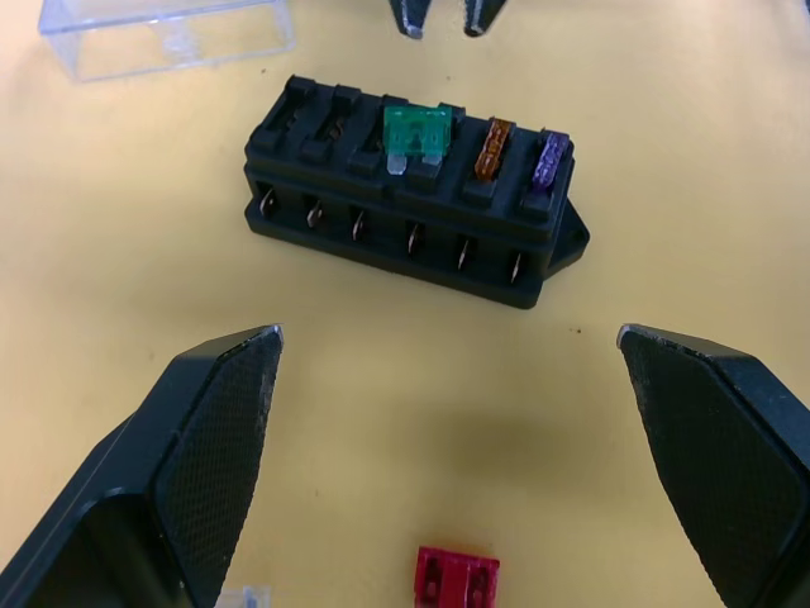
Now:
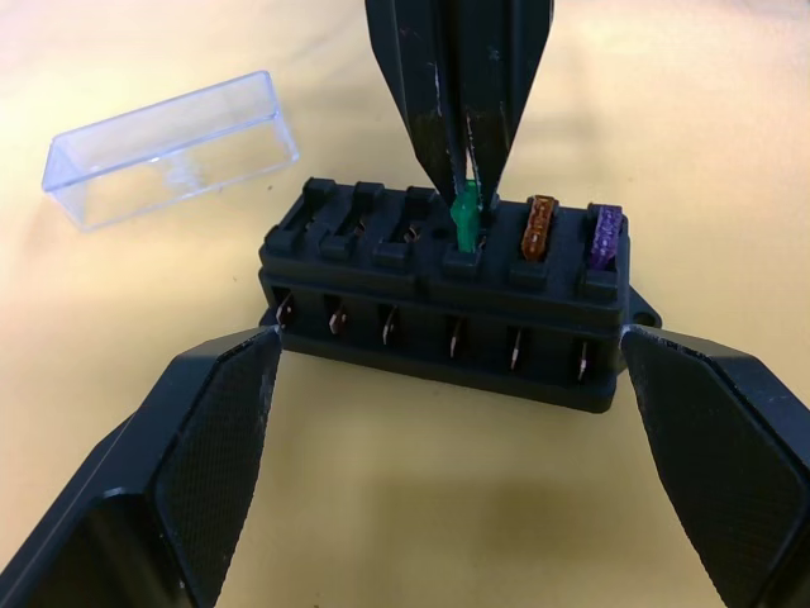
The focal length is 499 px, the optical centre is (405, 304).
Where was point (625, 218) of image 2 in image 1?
[571, 143]
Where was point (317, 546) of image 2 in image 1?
hidden
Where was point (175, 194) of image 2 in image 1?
[170, 62]
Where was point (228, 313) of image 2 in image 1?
[214, 183]
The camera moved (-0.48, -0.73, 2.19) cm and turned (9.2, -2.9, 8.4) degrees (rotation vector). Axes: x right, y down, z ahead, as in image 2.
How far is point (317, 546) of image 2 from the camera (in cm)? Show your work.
Match in image 1: hidden, so can't triangulate
Depth ≈ 11.1 cm
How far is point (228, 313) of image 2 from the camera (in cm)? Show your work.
Match in image 1: (214, 183)
Lens distortion: small
Corrected for the turn = (214, 183) rotated by (-9.2, 2.9, -8.4) degrees = (237, 292)
Parallax in y = 292 - 313 = -21 px
Pixels from centre = 292 - 304 = -12 px
Depth = (focal length * move down - pixels from centre * move ahead) / parallax = (499 * (-0.73) - (-12) * 2.19) / (-21) = (-364.27 - (-26.28)) / (-21) = -337.99 / (-21) = 16.1 cm
